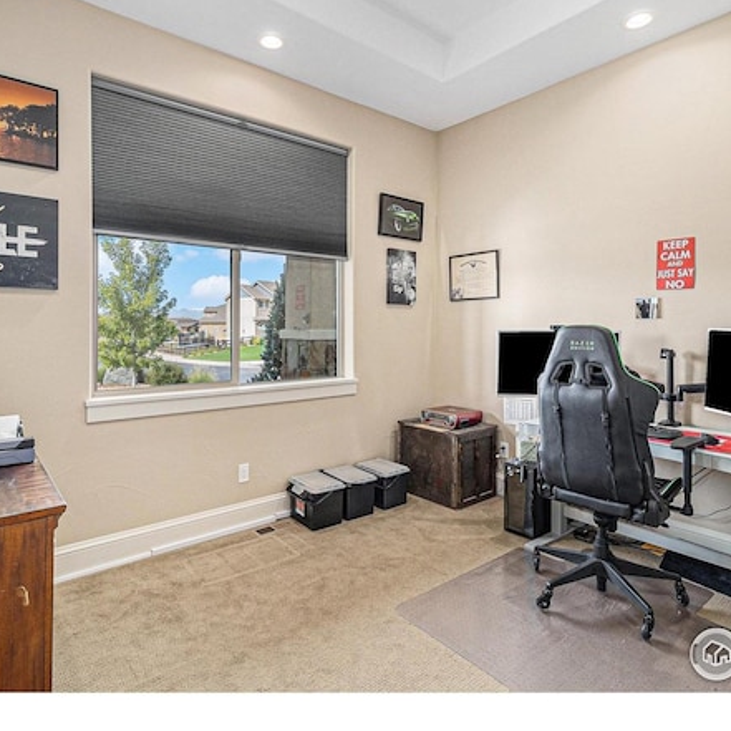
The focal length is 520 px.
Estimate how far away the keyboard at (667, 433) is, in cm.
254.1
